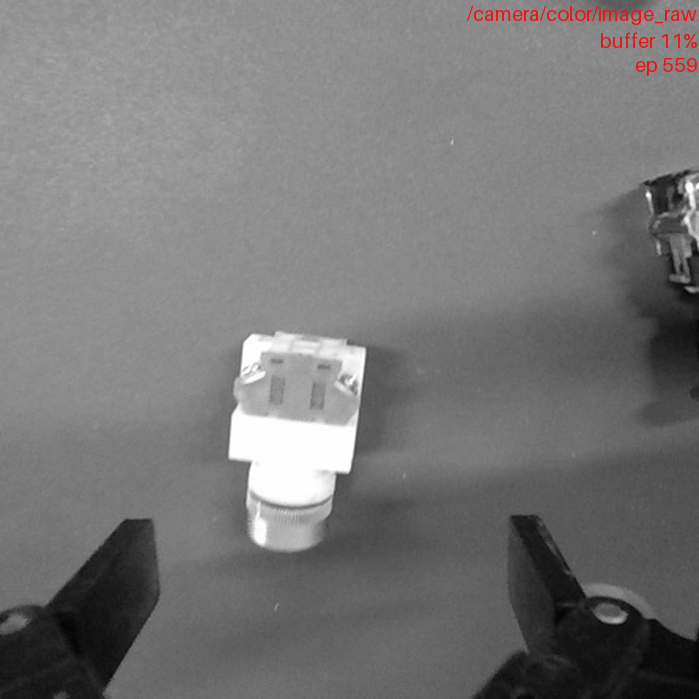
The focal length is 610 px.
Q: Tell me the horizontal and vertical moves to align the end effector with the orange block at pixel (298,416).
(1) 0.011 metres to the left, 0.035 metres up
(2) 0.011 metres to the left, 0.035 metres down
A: (1) 0.011 metres to the left, 0.035 metres up
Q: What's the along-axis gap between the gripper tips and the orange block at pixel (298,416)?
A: 0.016 metres
